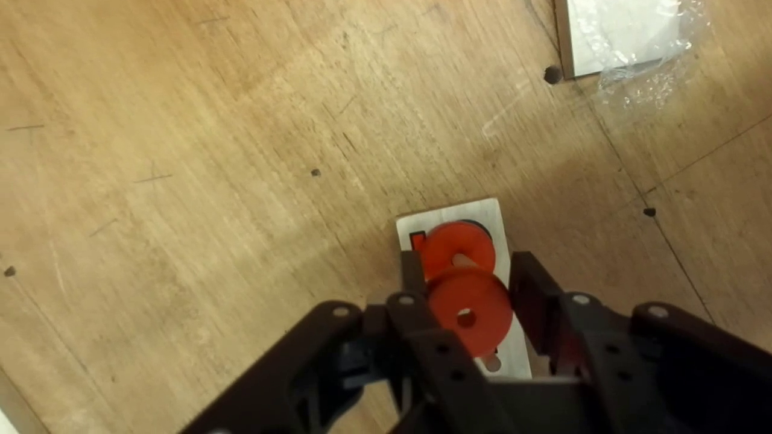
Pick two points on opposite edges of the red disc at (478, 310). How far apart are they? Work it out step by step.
Physical size: about 3.2 cm
Edges: (441, 274), (505, 336)
Apparent size = sqrt((505 - 441)^2 + (336 - 274)^2) = 89 px
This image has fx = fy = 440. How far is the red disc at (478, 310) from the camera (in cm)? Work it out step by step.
Depth = focal length * physical size / apparent size = 440 * 3.2 / 89 = 15.8 cm
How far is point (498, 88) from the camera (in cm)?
22.9
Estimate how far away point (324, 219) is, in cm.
23.4
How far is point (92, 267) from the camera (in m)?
0.23
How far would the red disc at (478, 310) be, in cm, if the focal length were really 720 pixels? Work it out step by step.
Depth = focal length * physical size / apparent size = 720 * 3.2 / 89 = 25.9 cm
